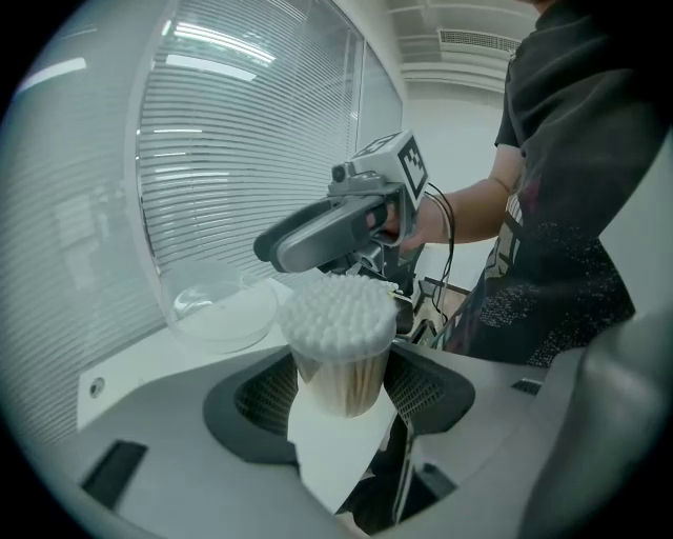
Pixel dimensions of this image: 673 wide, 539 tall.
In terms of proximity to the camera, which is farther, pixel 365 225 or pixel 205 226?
pixel 205 226

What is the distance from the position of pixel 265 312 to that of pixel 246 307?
0.072 meters

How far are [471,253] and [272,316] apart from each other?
2386mm

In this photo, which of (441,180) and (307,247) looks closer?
(307,247)

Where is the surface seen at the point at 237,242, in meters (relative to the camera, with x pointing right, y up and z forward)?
(-0.356, 0.095, 0.508)

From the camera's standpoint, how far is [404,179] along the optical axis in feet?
0.409

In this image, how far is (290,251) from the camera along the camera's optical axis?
0.103 metres

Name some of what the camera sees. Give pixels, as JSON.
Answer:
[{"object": "clear lid", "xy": [223, 308]}, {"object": "cotton swab container", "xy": [339, 374]}, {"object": "white swab heads", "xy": [337, 315]}]

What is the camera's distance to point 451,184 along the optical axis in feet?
5.013

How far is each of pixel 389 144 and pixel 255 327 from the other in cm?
48.4

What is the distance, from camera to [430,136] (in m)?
1.407

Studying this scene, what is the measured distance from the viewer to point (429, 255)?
199.1 centimetres

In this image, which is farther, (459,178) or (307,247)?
(459,178)

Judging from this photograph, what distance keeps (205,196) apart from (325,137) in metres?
0.629

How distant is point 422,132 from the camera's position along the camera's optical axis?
1.425 meters

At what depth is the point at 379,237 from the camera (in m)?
0.170

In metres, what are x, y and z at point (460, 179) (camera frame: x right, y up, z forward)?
(1.463, 1.067, 1.457)

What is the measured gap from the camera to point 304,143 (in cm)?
58.6
